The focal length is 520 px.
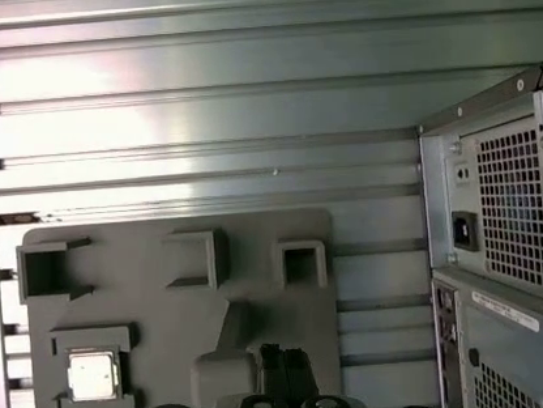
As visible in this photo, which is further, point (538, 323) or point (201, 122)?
point (201, 122)

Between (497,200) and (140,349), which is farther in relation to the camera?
(140,349)

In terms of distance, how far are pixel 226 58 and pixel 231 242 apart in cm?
13.1

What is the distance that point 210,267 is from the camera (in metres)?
0.326

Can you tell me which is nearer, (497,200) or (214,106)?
(497,200)

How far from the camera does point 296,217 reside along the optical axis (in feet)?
1.195

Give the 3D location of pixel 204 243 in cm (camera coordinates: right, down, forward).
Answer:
(-4.7, 2.8, 36.0)

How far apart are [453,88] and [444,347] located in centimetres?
17.9

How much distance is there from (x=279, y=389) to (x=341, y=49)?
28.7 cm

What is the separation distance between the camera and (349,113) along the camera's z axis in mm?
369

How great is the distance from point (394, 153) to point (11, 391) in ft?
1.071

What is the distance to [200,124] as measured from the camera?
14.51 inches

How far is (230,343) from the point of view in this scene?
0.843 feet

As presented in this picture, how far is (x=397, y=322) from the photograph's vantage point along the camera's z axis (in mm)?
370

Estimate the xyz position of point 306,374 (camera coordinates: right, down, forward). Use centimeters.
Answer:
(1.0, 4.7, 14.3)

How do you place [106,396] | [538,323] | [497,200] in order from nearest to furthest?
[538,323] → [497,200] → [106,396]

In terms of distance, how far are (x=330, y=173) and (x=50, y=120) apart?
20.5 centimetres

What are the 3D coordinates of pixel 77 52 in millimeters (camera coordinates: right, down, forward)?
(-139, -108, 368)

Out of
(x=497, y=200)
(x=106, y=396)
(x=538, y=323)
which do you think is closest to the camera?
(x=538, y=323)

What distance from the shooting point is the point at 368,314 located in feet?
1.213

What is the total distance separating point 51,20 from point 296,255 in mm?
243

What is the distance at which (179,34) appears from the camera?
0.368 m

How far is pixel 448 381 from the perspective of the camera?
342 millimetres
